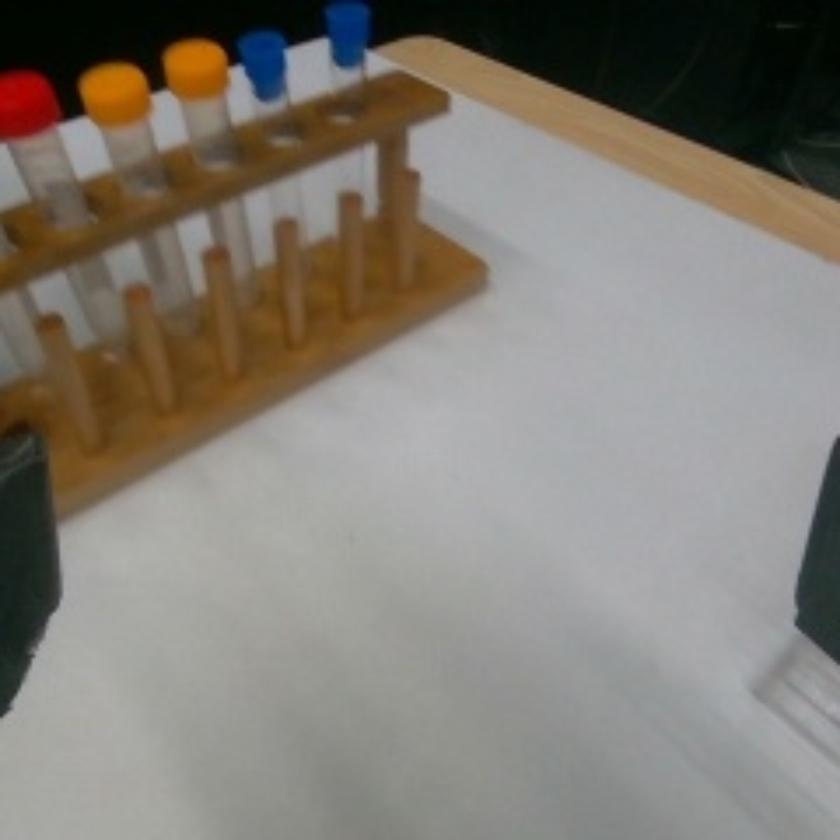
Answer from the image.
Q1. Before I do anything, I need to know how wide the orange cap at pixel x=117, y=82 is. In cm, please. Answer in a sentence.
A1. To grasp the orange cap at pixel x=117, y=82, the gripper must open about 2.0 cm.

Q2. Distance from camera: which is greater, the blue cap at pixel x=348, y=54 or the orange cap at pixel x=117, y=82? Answer in a sentence.
A2. Of the blue cap at pixel x=348, y=54 and the orange cap at pixel x=117, y=82, the one farther from the camera is the blue cap.

